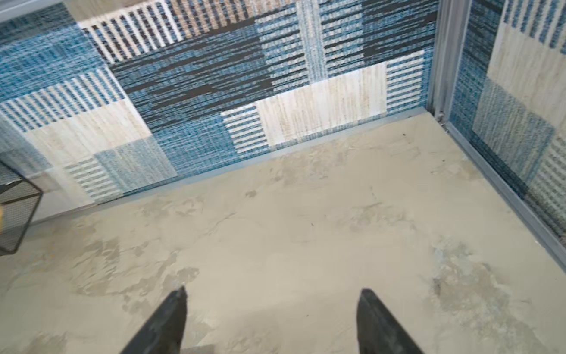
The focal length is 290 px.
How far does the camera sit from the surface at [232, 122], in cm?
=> 56.8 cm
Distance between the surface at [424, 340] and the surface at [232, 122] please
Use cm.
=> 43.3 cm
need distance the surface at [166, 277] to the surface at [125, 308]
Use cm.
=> 7.1 cm
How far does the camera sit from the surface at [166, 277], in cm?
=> 48.4 cm
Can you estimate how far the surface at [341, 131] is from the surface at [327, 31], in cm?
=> 20.1 cm
